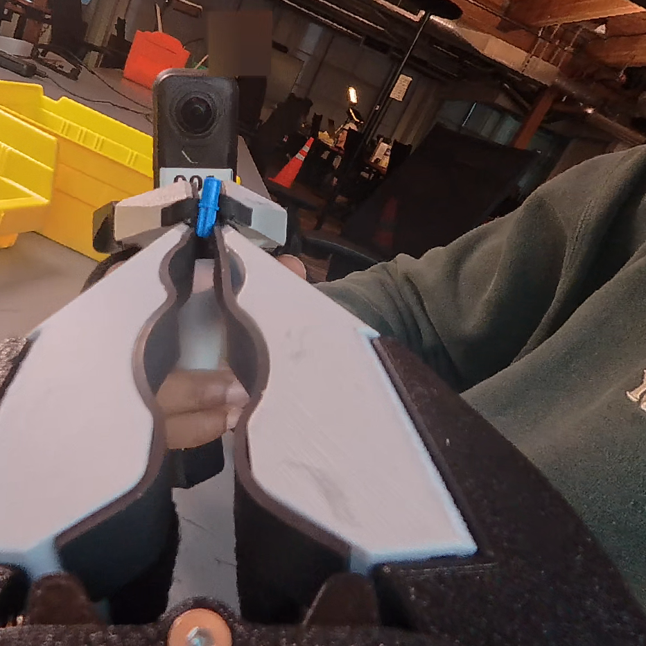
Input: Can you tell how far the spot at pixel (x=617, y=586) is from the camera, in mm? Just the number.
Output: 71
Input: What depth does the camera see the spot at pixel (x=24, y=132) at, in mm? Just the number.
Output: 423
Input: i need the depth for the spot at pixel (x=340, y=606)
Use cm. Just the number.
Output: 6.2
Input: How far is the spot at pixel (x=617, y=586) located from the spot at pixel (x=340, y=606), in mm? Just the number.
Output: 31
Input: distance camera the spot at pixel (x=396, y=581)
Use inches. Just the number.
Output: 2.6
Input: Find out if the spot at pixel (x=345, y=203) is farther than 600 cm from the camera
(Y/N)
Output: N
